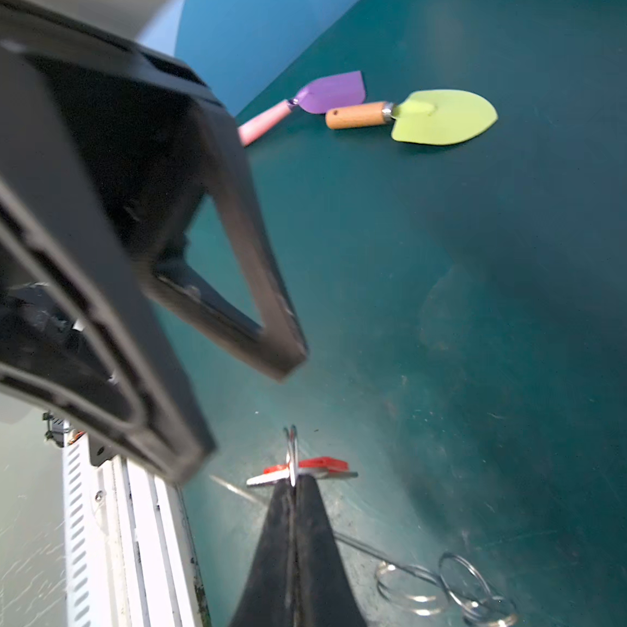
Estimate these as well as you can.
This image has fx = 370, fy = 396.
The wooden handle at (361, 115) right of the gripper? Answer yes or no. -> Yes
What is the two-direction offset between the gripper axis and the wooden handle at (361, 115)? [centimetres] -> Right: 8.8 cm / up: 5.9 cm
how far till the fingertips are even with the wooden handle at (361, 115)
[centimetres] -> 40.2 cm
